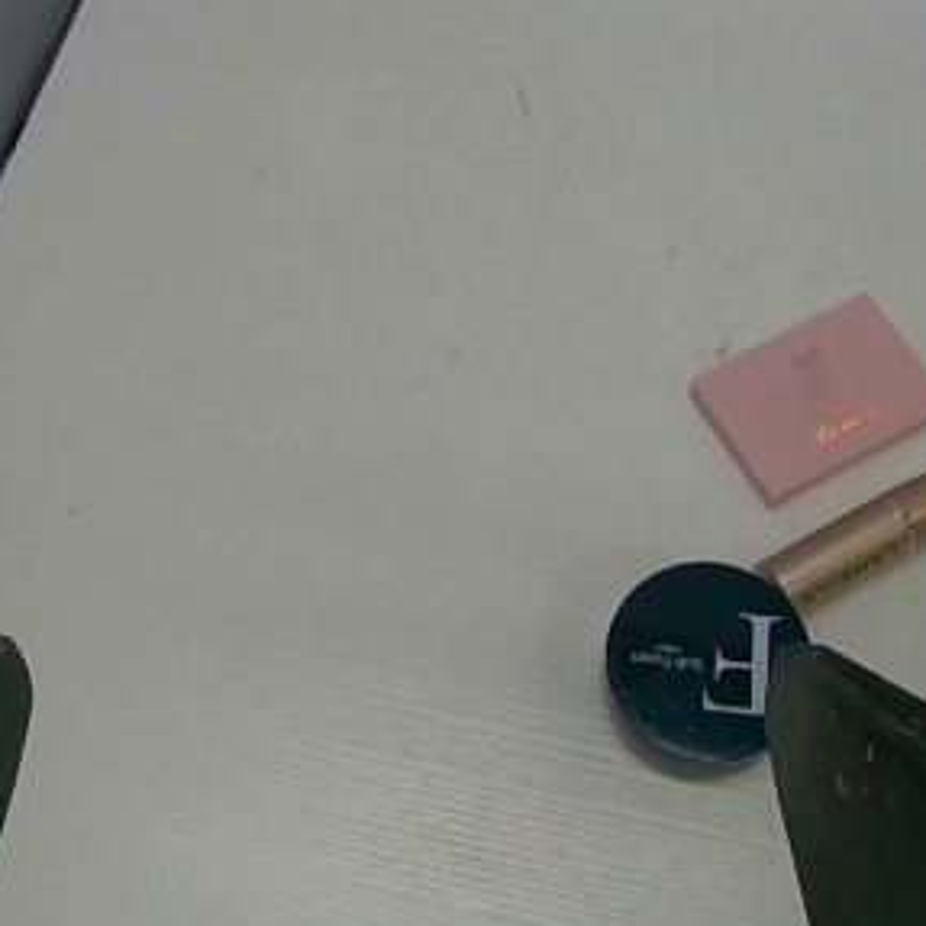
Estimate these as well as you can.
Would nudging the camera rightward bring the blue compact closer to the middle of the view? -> Yes.
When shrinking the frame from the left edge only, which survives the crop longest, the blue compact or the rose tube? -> The rose tube.
